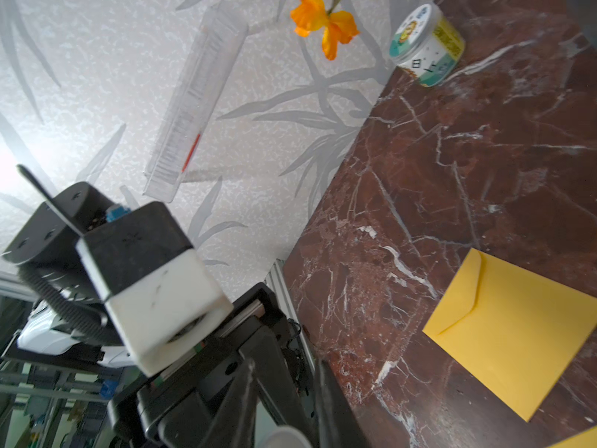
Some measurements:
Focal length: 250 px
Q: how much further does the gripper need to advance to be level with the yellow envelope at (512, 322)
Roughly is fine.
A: 12 cm
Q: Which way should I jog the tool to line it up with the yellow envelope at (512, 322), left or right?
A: right
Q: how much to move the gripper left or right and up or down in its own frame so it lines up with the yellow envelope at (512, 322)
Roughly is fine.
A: 22 cm right and 10 cm down
